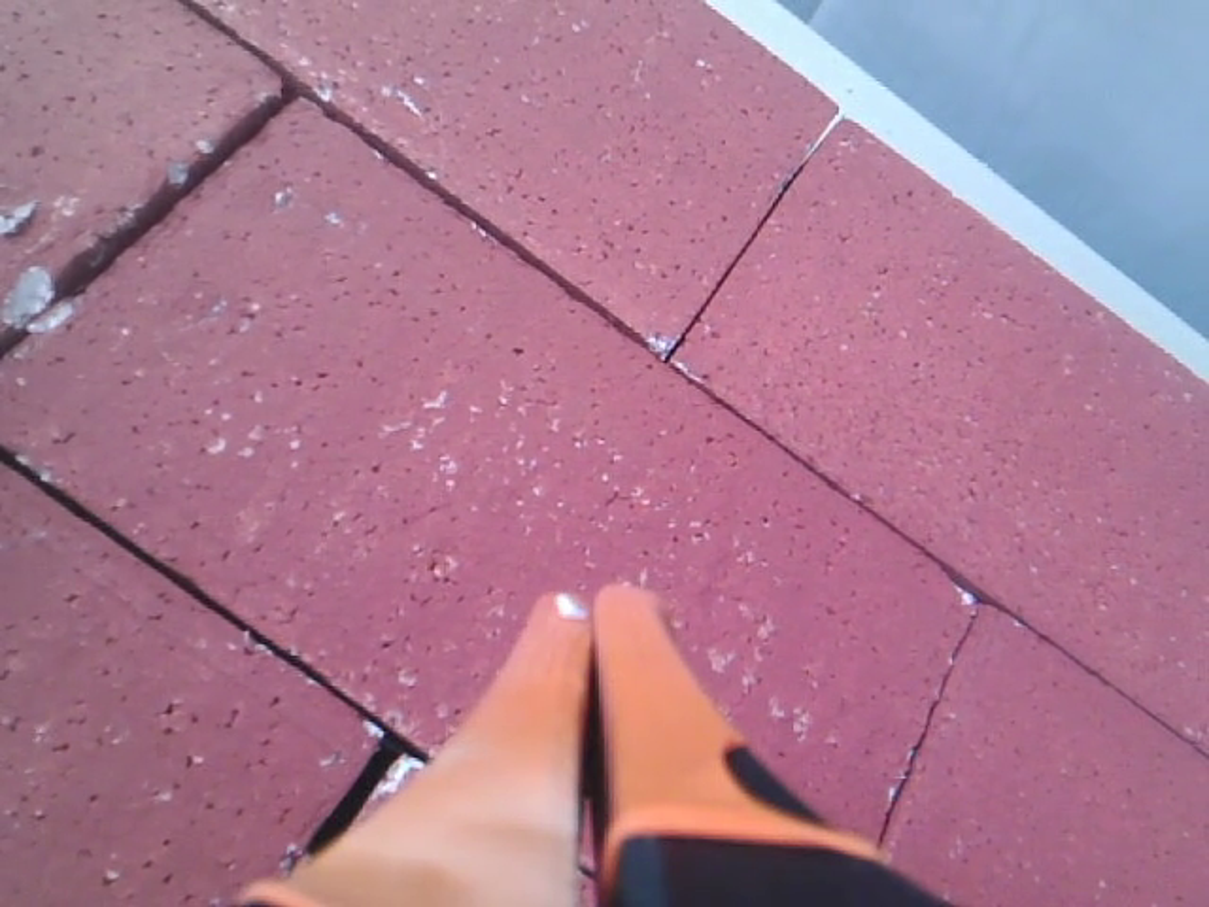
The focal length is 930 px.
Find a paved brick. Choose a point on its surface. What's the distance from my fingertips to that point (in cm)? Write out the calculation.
Where the fingertips would meet: pixel (597, 659), depth ≈ 12.0 cm
Paved brick: pixel (316, 392), depth ≈ 22.9 cm
Forward = object depth − fingertip depth = 22.9 − 12.0 = 10.9 cm
Right of the fingertips ≈ -6.9 cm
Down from the fingertips ≈ -3.7 cm
Total distance = √(forward² + right² + down²) = √(10.9² + (-6.9)² + (-3.7)²) = 13.4 cm
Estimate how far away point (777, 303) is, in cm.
27.4
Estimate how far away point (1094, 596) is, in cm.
27.1
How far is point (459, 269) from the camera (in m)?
0.25
